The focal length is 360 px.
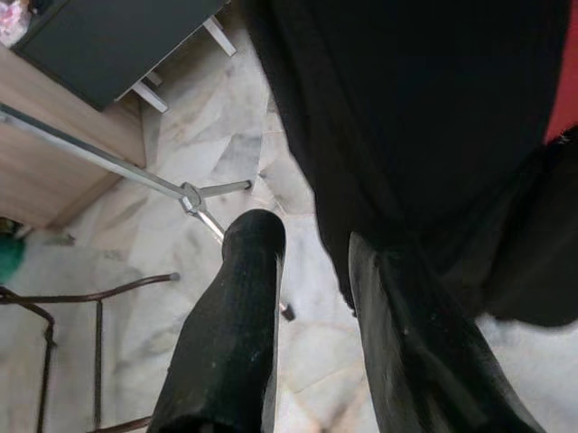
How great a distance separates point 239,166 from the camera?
3.792ft

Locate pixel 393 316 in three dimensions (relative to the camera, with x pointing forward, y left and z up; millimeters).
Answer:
(63, -18, -17)

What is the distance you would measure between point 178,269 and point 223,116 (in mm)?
572

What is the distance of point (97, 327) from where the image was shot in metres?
0.995

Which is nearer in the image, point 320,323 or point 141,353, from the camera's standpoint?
point 320,323

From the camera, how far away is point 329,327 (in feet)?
2.720

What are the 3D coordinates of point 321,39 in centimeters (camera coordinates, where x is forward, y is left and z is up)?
(8.3, -0.8, 4.1)

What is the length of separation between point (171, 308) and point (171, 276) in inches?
3.60

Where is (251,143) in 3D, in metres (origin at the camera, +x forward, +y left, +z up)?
(1.174, 0.117, 0.239)

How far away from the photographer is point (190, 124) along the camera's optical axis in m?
1.405

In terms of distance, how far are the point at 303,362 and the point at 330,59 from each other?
827mm

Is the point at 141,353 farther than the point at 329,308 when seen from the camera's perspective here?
Yes

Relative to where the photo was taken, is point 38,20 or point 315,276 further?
point 38,20

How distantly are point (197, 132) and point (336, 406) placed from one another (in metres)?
1.032

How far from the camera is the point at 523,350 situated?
0.647m

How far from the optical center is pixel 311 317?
2.811ft

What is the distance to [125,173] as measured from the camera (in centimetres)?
70.0

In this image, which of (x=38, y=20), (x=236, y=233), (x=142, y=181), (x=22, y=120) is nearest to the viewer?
(x=236, y=233)

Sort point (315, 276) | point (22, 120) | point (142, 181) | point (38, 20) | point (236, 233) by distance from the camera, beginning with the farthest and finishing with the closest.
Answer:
point (38, 20) > point (315, 276) > point (142, 181) > point (22, 120) > point (236, 233)

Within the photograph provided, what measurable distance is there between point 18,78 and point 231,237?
1.409m

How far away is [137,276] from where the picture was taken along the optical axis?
119.2 cm

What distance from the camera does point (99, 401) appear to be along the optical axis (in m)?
0.909

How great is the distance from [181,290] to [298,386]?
0.455 m
